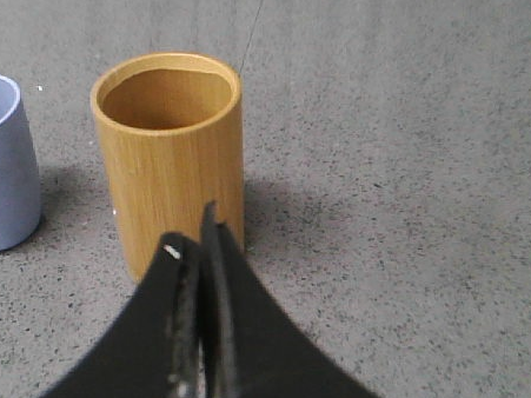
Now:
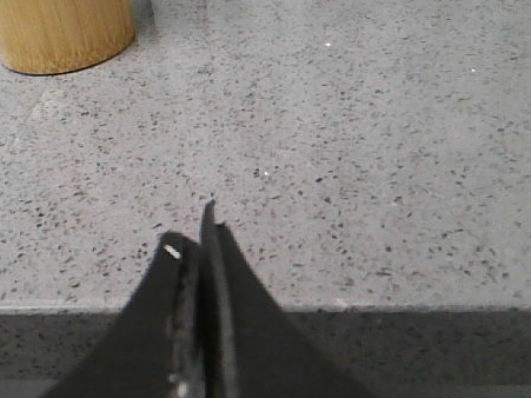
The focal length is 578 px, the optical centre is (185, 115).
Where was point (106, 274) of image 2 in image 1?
out of view
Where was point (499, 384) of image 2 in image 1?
out of view
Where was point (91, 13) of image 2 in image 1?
hidden
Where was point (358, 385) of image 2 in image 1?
on the gripper
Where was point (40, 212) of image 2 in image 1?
out of view
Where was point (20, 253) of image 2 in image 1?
out of view
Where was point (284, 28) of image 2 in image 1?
[386, 283]
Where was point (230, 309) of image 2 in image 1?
on the gripper
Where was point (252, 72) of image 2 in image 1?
[356, 348]
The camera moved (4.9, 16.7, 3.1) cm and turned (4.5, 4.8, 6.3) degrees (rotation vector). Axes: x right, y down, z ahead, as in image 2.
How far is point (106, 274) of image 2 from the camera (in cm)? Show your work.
Match in image 1: out of view, so can't triangulate
Depth by eye ≈ 19.1 cm
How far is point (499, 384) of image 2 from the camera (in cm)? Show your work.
Match in image 1: out of view, so can't triangulate
Depth by eye ≈ 17.6 cm
